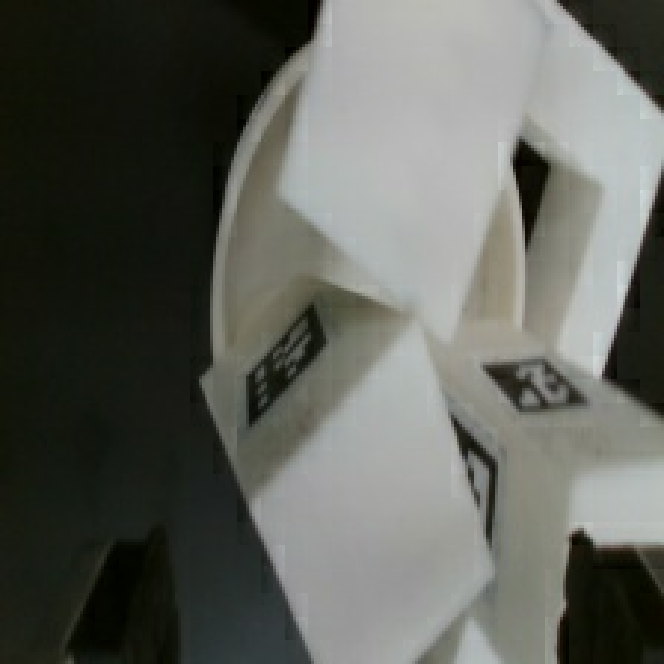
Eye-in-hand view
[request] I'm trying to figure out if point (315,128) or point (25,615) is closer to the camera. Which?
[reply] Point (315,128).
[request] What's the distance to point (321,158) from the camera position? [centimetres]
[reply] 7.4 cm.
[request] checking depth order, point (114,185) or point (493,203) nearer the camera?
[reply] Point (493,203).
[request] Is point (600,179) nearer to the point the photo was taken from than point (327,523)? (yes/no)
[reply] No.
